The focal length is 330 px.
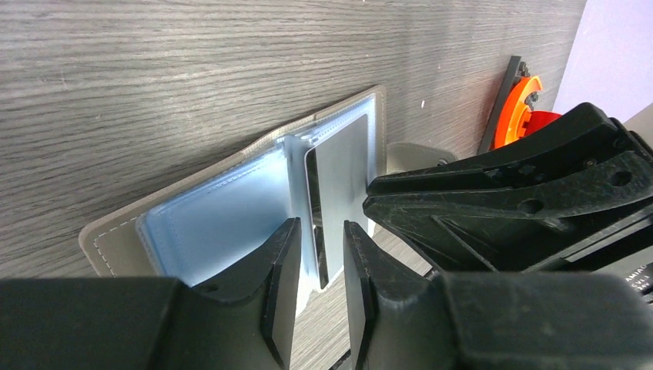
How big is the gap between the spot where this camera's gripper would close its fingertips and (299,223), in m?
0.009

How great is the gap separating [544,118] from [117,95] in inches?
15.01

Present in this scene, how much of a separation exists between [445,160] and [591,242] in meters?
0.084

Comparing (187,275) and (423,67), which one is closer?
(187,275)

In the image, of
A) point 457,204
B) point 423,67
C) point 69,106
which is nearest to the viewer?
point 69,106

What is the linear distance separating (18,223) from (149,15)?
6.8cm

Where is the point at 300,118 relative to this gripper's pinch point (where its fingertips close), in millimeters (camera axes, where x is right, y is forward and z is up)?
(-9, 5, 50)

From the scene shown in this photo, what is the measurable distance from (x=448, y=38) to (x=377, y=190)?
12.8cm

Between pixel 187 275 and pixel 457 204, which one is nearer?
pixel 187 275

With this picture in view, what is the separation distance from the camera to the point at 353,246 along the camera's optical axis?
111 mm

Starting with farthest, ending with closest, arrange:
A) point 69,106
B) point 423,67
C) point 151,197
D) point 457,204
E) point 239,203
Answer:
point 423,67, point 457,204, point 239,203, point 151,197, point 69,106

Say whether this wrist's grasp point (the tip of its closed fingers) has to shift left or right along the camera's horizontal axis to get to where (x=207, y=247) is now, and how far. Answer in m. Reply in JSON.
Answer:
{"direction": "left", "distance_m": 0.042}

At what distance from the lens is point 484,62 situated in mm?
298

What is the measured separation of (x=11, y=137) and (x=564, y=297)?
117 mm

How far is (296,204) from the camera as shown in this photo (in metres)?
0.158

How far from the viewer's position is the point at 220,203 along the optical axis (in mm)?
127

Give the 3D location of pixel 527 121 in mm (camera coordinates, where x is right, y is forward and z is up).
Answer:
(215, 352, 69)

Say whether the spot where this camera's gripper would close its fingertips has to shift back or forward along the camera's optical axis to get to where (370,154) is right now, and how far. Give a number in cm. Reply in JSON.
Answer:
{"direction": "forward", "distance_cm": 4.3}

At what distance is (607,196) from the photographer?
0.428ft

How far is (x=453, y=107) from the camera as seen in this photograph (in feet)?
0.911

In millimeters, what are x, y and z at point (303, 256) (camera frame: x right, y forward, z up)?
(-12, 171, -36)

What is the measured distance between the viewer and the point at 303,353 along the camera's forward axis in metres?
0.221

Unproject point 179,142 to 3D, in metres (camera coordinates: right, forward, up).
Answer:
(-0.051, 0.115, 0.015)

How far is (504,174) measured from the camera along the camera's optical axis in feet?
0.574

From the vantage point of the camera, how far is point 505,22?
0.307 meters

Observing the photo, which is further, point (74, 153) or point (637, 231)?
point (637, 231)

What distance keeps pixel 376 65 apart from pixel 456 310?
0.559 feet
